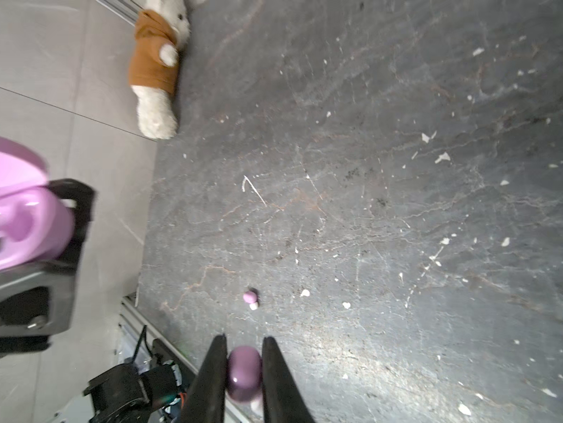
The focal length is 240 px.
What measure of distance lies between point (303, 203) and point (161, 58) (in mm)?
421

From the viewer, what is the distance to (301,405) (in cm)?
6.2

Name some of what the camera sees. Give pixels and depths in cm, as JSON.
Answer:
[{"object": "lilac earbud", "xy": [244, 370], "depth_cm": 8.2}]

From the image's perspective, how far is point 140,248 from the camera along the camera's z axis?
650mm

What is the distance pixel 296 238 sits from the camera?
324 millimetres

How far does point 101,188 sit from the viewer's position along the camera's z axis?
1.822ft

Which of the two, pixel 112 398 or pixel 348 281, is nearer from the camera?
pixel 348 281

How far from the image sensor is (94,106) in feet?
1.729

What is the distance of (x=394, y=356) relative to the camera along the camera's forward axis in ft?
0.828

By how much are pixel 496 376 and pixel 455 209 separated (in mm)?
127

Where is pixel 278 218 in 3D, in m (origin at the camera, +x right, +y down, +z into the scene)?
(-0.007, 0.009, 0.344)

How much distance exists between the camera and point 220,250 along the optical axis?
1.339 ft

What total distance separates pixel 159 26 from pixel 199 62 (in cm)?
10.4

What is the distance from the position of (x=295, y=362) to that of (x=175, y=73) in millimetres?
593

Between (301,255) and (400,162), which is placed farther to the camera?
(301,255)

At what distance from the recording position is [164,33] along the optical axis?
47.7cm

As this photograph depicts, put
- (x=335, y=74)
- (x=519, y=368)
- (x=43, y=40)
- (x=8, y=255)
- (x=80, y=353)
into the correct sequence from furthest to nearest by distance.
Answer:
(x=80, y=353) → (x=43, y=40) → (x=335, y=74) → (x=519, y=368) → (x=8, y=255)

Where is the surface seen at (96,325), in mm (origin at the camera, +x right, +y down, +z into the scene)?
(-505, 292, 578)
